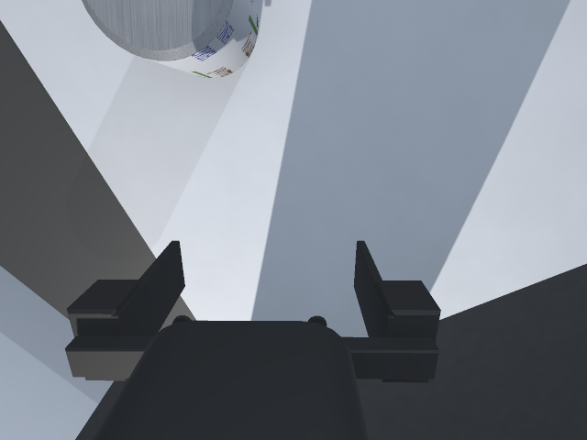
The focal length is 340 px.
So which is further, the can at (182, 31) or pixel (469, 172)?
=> Looks like pixel (469, 172).
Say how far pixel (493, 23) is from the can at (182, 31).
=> Approximately 23.0 cm.
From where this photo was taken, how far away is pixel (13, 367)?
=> 47.7 cm.
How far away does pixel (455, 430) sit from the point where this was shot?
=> Approximately 158.7 cm.
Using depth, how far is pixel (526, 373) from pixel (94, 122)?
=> approx 183.9 cm
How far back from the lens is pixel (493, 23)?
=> Around 25.6 cm.
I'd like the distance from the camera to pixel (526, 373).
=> Depth: 148.6 cm.
